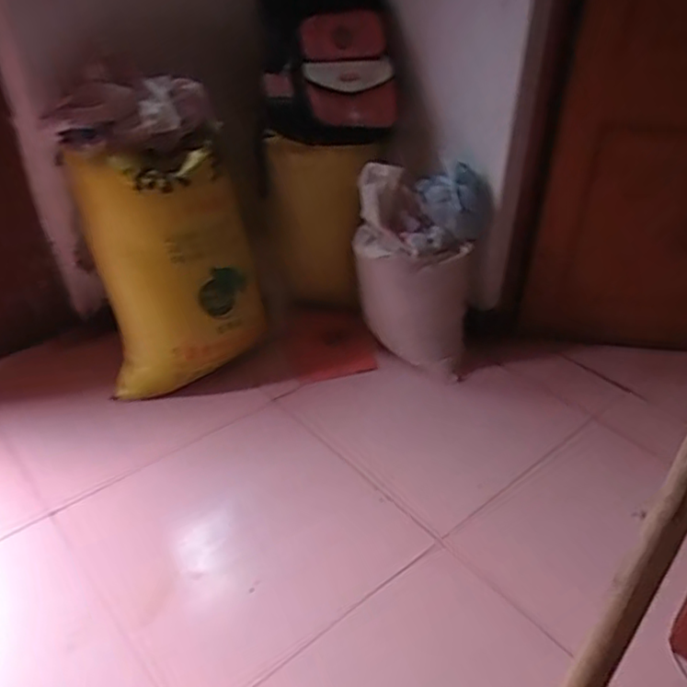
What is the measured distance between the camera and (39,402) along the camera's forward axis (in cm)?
164.0

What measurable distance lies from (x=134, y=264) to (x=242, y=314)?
0.291m

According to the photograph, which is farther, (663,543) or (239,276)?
(239,276)

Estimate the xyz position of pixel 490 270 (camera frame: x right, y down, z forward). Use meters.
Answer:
(0.389, -0.192, 1.679)

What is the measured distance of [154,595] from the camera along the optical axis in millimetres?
1232

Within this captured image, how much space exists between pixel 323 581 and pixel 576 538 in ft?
1.821

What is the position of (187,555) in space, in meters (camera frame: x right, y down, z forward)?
(-0.319, 0.432, 1.297)

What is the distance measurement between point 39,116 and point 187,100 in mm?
310

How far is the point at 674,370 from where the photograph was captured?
1669 millimetres

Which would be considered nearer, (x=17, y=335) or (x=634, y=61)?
(x=634, y=61)

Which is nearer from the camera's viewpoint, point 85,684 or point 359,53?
point 85,684

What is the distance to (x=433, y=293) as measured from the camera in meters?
1.646

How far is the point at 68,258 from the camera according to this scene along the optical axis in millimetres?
1677

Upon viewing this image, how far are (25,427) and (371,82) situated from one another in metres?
1.164

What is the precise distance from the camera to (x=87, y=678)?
1095mm

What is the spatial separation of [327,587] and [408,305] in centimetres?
73.2

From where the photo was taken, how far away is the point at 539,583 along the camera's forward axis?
52.51 inches

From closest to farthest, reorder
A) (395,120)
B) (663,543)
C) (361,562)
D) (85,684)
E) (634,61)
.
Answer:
(663,543), (85,684), (361,562), (634,61), (395,120)

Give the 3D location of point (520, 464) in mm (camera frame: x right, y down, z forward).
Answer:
(416, 286, 1497)

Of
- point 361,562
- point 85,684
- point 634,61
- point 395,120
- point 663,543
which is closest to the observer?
point 663,543

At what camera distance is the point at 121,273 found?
1.585m

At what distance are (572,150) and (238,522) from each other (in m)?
1.182

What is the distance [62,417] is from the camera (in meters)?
1.597
